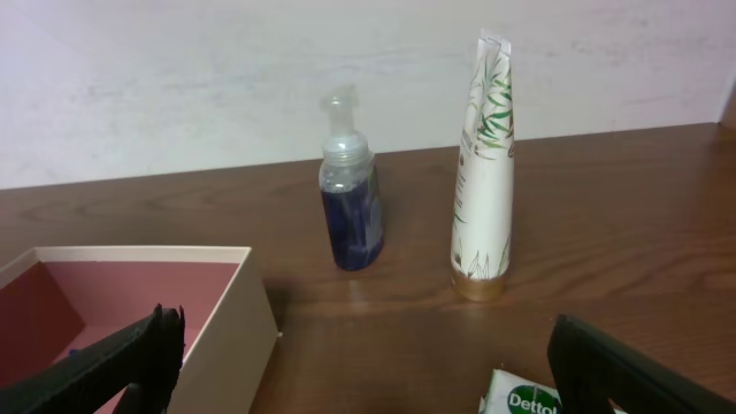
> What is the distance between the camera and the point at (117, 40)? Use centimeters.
About 50.8 centimeters from the camera.
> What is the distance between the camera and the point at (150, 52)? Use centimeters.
About 51.6 centimeters from the camera.
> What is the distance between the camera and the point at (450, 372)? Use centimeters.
About 26.7 centimeters from the camera.
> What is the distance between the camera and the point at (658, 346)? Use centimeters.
About 26.7 centimeters from the camera.
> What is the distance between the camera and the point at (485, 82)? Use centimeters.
About 24.8 centimeters from the camera.
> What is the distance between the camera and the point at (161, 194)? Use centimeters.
About 55.9 centimeters from the camera.
